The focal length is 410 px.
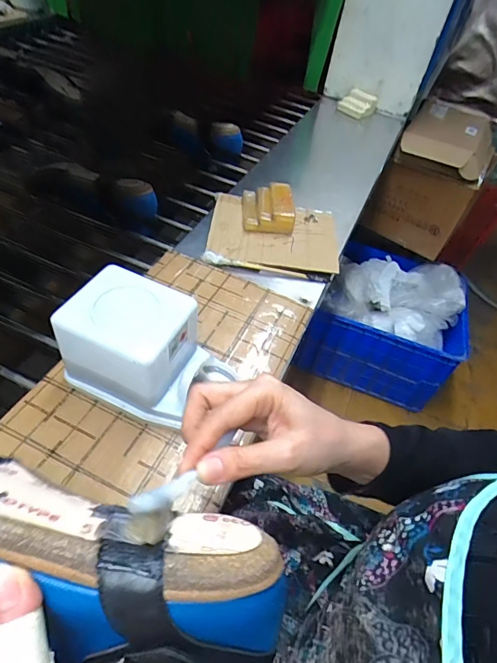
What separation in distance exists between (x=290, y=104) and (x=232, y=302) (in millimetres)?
901

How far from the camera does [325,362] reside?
1.462 meters

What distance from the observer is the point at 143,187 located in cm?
70.3

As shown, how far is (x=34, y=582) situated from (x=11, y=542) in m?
0.019

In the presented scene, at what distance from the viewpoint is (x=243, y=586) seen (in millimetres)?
182

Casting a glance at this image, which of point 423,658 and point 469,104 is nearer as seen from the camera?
point 423,658

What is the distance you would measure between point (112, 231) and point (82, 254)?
85 millimetres

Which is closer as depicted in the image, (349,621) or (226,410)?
(349,621)

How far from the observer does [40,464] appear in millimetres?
391

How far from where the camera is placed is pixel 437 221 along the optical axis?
4.388 feet

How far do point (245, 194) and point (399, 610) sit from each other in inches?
25.75

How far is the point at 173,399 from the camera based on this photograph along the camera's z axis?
16.34 inches

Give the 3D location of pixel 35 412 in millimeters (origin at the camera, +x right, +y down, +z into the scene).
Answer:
(-220, 84, 425)

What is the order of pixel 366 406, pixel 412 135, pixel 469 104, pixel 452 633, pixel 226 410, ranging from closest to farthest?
1. pixel 452 633
2. pixel 226 410
3. pixel 412 135
4. pixel 366 406
5. pixel 469 104

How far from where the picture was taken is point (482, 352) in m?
1.822

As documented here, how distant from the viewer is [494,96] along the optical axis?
1.949 m

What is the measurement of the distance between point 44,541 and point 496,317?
2.094m

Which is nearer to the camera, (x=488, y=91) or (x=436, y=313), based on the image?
(x=436, y=313)

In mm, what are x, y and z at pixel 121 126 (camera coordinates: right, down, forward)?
(-313, -505, 1013)

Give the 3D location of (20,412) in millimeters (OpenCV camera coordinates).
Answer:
(-235, 84, 424)

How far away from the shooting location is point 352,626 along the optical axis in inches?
7.87

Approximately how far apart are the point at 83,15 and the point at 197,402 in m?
1.559

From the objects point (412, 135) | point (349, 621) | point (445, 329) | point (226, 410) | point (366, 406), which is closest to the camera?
point (349, 621)
